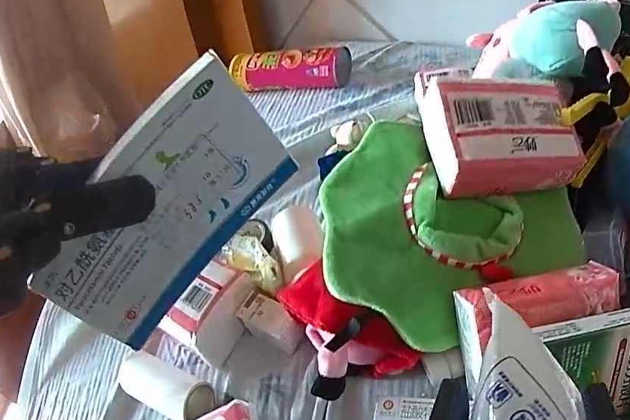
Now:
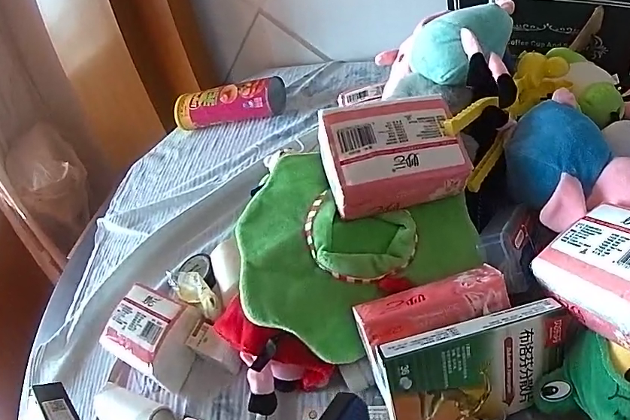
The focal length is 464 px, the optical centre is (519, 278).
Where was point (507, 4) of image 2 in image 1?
[615, 3]
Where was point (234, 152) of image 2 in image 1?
[293, 119]
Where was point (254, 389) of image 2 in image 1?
[323, 371]
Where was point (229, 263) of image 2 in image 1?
[295, 231]
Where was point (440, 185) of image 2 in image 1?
[551, 174]
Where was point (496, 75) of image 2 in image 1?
[610, 72]
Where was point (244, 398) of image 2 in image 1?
[301, 381]
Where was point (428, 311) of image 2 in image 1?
[543, 303]
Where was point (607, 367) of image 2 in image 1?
out of view
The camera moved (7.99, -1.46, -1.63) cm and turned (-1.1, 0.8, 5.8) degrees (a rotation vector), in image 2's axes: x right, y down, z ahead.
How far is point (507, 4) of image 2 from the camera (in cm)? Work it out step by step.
Same point in image 1: (615, 3)
Lens distortion: too large to triangulate
Depth by eye ≈ 44.9 cm
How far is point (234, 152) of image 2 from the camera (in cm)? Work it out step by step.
Same point in image 1: (293, 119)
Lens distortion: too large to triangulate
Depth by eye ≈ 61.1 cm
